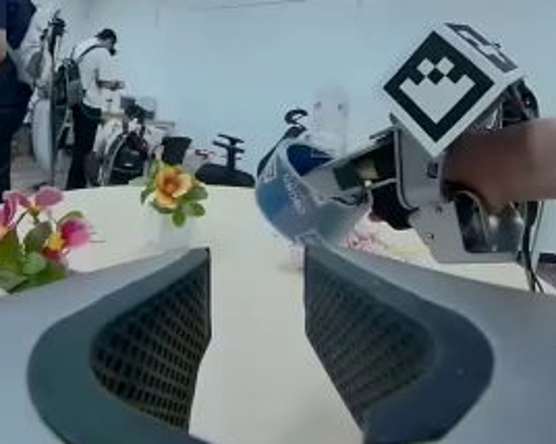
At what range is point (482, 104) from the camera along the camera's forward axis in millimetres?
163

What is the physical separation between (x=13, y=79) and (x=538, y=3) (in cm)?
385.1

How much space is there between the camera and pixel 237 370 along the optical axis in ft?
1.08

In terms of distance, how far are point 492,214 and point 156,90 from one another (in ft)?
13.79

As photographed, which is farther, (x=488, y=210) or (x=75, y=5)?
(x=75, y=5)

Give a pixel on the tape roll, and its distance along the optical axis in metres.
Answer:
(295,189), 0.250 metres

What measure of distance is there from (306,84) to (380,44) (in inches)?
32.72

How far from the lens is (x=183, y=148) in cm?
308.5

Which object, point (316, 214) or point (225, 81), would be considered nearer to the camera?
point (316, 214)

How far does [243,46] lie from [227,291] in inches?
128.47

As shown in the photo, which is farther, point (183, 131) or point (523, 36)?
point (183, 131)

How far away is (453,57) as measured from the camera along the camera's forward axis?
0.552 ft

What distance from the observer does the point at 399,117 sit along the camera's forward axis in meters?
0.20

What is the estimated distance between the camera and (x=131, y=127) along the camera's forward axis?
2260mm

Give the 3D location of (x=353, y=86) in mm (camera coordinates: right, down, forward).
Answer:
(742, -1235, 2724)

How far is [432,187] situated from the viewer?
20.9 centimetres

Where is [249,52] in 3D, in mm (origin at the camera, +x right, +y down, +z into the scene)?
(-295, -1804, 3029)

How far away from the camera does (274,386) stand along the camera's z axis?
31.9 centimetres
